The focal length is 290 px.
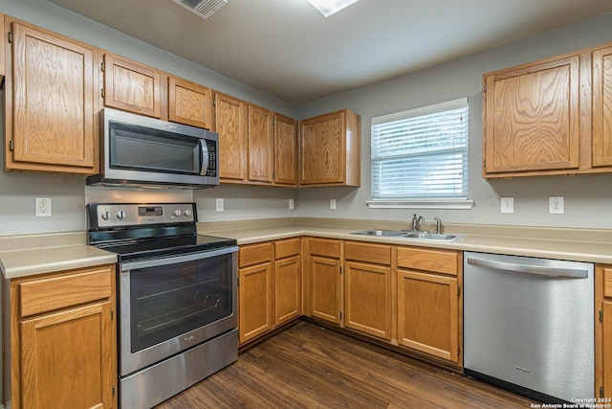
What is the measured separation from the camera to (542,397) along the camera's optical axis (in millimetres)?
1737

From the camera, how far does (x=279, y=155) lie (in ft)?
10.4

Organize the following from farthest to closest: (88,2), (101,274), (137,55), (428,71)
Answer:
(428,71) → (137,55) → (88,2) → (101,274)

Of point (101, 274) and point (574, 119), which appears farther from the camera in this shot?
point (574, 119)

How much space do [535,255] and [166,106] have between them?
270cm

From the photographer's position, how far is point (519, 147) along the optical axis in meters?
2.05

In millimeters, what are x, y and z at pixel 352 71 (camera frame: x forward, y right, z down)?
(2812, 454, -1302)

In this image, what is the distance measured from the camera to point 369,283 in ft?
8.11

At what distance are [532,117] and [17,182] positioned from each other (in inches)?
135

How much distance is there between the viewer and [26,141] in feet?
5.24

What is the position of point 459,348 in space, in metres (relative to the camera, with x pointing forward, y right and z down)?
(2.03, 1.08, 1.01)

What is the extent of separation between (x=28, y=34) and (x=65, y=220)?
1.11 m

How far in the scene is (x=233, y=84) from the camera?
3021 mm

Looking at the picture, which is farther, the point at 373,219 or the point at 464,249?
the point at 373,219

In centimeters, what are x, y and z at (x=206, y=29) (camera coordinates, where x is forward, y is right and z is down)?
(212, -74, -129)

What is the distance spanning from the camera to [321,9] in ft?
6.15

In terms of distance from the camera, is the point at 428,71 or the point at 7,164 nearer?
the point at 7,164

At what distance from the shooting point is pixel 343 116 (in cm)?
304

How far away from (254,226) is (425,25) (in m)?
2.40

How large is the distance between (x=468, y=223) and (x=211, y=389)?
2.39m

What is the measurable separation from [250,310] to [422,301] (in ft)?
4.49

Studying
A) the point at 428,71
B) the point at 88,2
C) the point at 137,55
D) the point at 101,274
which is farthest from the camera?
the point at 428,71

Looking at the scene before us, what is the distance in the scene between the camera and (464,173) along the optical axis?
2.57 metres
